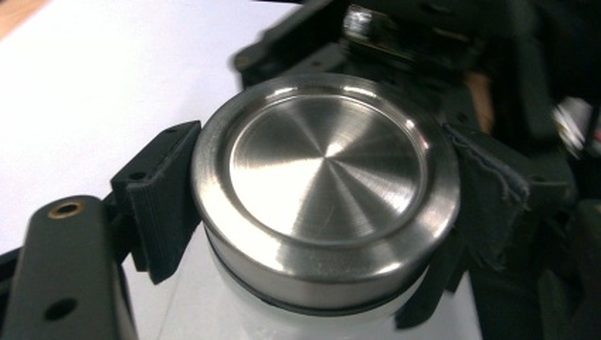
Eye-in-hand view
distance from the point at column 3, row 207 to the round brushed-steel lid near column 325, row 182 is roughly 28cm
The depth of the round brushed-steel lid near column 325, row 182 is 8cm.
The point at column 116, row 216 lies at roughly 8cm from the camera.
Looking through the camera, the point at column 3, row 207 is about 24cm away.
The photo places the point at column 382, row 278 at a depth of 7cm.
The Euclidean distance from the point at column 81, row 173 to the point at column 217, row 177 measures 24cm.
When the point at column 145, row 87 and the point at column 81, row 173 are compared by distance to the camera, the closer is the point at column 81, row 173.
